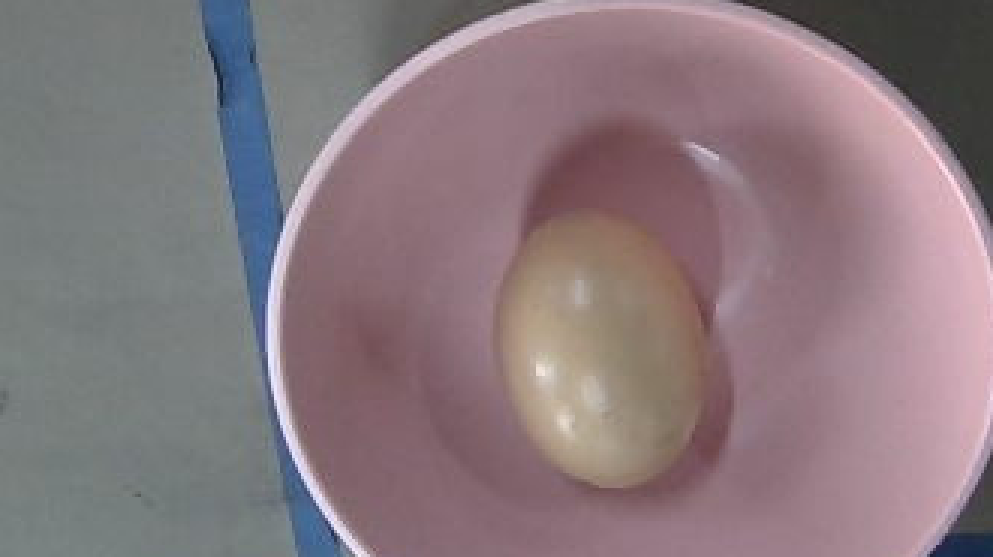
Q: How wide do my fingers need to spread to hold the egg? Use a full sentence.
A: Measured across, the egg comes to 0.042 m.
